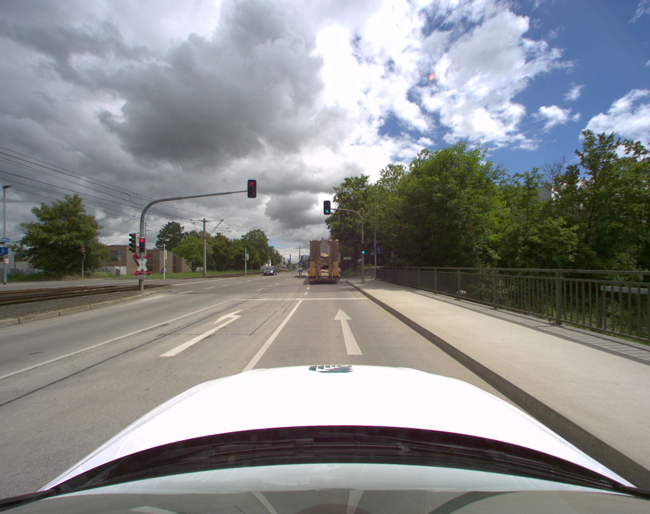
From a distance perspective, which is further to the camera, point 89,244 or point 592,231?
point 89,244

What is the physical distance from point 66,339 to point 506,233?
23957 millimetres

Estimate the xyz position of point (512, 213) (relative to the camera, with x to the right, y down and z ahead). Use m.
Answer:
(16.59, -3.80, 23.39)

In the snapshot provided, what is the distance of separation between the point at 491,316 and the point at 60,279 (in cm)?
4012

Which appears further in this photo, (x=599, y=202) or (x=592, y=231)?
(x=599, y=202)

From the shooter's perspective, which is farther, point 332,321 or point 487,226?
point 487,226

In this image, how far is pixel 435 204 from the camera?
51.7ft

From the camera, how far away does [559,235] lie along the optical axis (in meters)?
18.7

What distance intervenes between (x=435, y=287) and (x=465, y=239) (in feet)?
23.5

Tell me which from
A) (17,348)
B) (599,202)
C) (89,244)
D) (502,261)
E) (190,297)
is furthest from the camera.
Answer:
(89,244)

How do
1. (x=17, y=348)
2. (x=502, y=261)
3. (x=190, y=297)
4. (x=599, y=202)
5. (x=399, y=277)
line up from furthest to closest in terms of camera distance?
(x=599, y=202), (x=502, y=261), (x=399, y=277), (x=190, y=297), (x=17, y=348)

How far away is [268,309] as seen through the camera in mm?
9665

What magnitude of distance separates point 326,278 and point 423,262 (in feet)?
23.5

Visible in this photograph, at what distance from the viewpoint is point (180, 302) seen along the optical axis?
11.5m

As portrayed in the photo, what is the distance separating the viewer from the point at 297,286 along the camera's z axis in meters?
19.0

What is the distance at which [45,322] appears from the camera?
7.67 m

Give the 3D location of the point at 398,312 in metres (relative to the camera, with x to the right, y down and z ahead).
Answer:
(2.15, 1.61, 7.71)

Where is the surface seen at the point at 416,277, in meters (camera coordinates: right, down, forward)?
(5.00, 1.13, 14.34)

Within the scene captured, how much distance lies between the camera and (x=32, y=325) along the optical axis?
7.34m

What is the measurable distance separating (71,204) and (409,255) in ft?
122

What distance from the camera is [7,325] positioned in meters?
7.14

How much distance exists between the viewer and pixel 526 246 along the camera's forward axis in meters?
17.1

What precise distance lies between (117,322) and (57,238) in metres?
30.8
